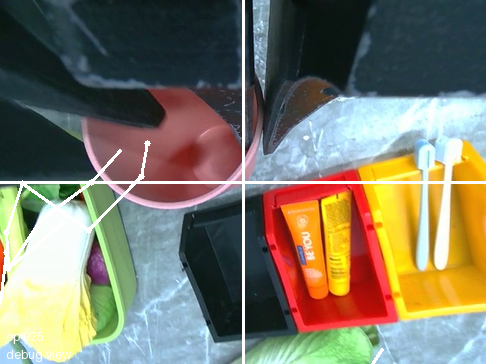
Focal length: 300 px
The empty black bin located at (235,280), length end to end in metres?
Estimated 0.182 meters.

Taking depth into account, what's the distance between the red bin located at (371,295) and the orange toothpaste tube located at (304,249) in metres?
It's about 0.104 meters.

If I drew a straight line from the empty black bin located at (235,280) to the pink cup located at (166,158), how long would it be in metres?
Around 0.320 meters.

